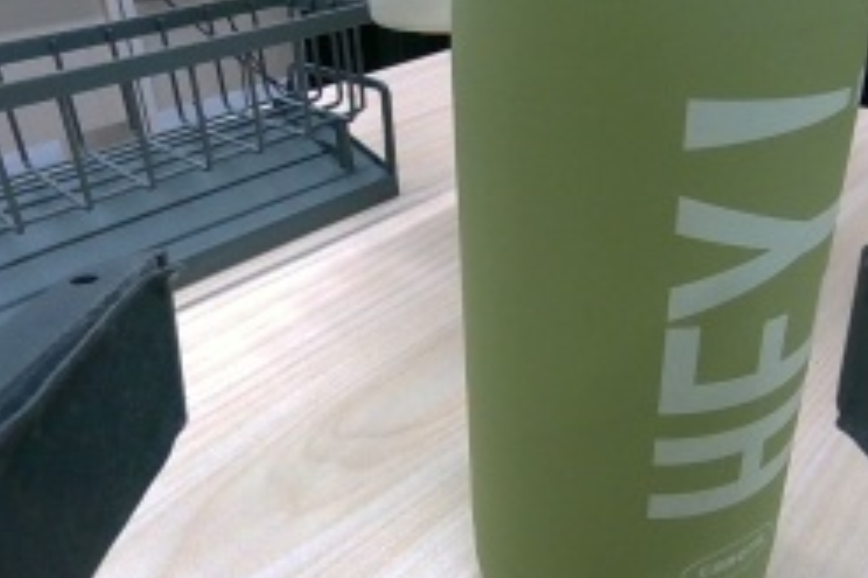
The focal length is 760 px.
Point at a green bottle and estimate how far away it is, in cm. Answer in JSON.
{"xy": [663, 208], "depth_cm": 11.1}
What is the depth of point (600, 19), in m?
0.102
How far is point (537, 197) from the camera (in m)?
0.118
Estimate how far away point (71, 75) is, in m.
0.287
